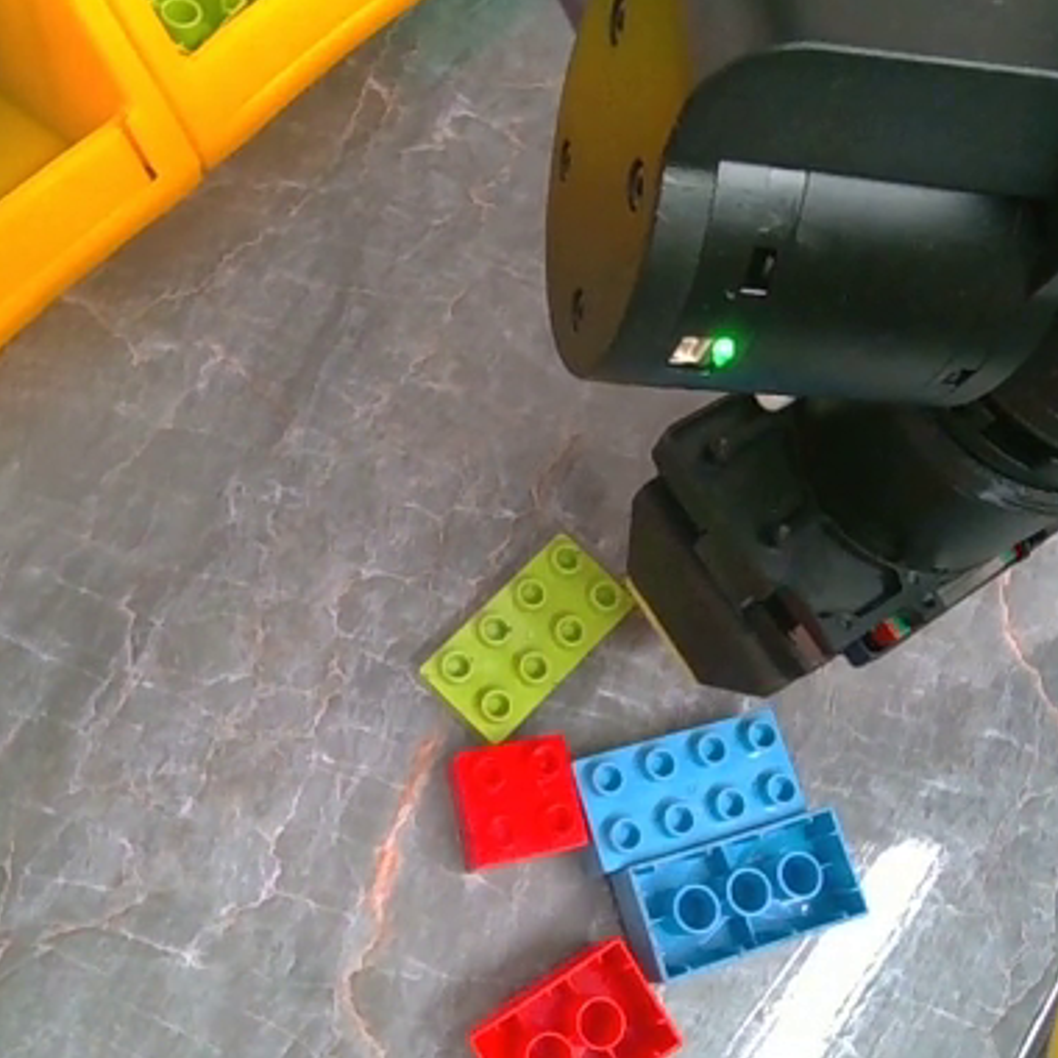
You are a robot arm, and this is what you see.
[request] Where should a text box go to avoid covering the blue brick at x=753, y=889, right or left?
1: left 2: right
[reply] 1
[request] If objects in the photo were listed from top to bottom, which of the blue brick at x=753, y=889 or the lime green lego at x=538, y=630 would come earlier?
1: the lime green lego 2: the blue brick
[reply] 1
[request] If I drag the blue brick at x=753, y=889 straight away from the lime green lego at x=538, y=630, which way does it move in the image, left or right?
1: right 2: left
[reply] 1
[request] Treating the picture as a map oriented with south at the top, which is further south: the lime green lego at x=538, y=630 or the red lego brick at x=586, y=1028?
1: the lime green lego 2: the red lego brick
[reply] 1
